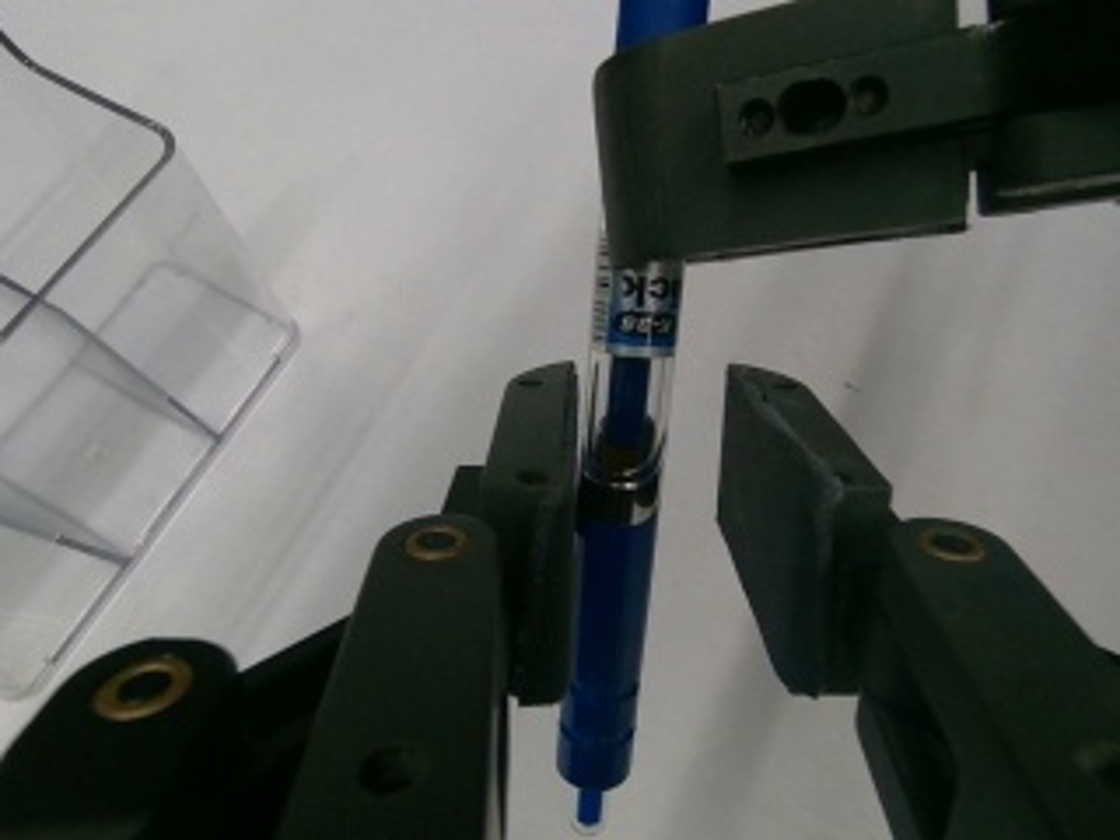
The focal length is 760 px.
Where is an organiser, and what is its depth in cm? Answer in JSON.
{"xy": [75, 337], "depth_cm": 15.7}
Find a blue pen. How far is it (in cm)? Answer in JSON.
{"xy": [638, 288], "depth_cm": 8.8}
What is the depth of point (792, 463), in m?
0.09
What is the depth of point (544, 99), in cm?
27.7
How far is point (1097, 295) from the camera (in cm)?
25.8
